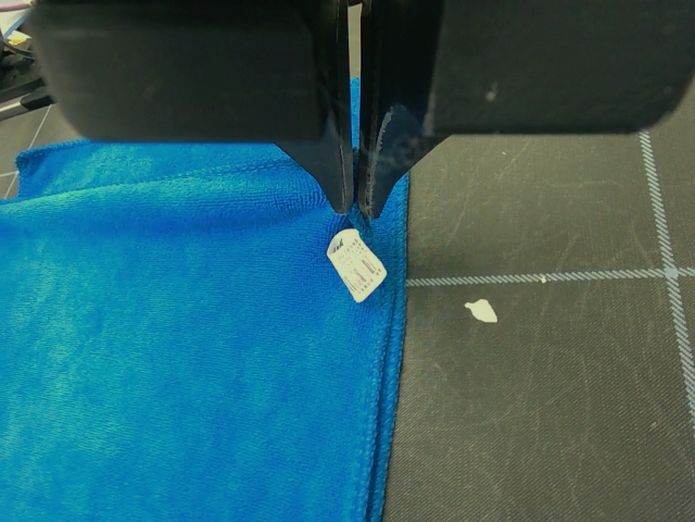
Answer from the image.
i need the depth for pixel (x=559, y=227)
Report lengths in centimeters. 15.5 centimeters
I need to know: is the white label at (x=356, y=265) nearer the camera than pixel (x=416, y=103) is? no
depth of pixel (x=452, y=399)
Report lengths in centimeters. 14.6 centimeters
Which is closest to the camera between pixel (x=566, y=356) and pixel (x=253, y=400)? pixel (x=566, y=356)
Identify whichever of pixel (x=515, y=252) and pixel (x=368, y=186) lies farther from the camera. pixel (x=515, y=252)
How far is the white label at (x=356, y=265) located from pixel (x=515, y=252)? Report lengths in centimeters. 5.9 centimeters
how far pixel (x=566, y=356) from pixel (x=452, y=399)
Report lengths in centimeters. 4.0 centimeters
